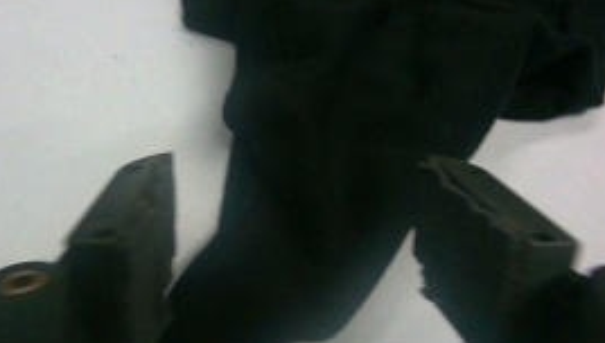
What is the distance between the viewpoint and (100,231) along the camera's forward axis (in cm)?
7.2

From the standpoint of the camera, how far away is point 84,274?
0.070 meters

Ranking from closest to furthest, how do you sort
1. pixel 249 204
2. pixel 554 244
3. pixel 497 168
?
pixel 554 244 < pixel 249 204 < pixel 497 168

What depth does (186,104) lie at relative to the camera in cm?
20.0

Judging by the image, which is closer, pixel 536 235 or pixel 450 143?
pixel 536 235

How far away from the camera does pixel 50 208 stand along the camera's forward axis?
0.156 m

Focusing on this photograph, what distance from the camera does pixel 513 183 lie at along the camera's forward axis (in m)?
0.216

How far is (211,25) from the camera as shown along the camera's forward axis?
23.0cm

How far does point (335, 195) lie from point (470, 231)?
8.1cm

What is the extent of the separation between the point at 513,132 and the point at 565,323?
0.585 ft

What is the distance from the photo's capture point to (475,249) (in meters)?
0.086

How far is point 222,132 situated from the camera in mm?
196

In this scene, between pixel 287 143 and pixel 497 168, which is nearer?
pixel 287 143

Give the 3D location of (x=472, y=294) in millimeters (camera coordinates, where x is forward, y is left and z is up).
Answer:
(86, -29, -21)

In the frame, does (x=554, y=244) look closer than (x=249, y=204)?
Yes

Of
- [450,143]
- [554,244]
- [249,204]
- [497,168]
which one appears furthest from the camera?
[497,168]

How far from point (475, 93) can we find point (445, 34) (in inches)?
1.44

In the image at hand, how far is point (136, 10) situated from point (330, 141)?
0.405ft

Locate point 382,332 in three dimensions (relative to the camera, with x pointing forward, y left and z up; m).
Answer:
(0.160, -0.025, -0.052)

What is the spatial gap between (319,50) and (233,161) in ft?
0.180

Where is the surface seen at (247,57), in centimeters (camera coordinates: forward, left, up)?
(19.6, 2.3, 4.6)

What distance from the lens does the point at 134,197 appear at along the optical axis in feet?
0.270
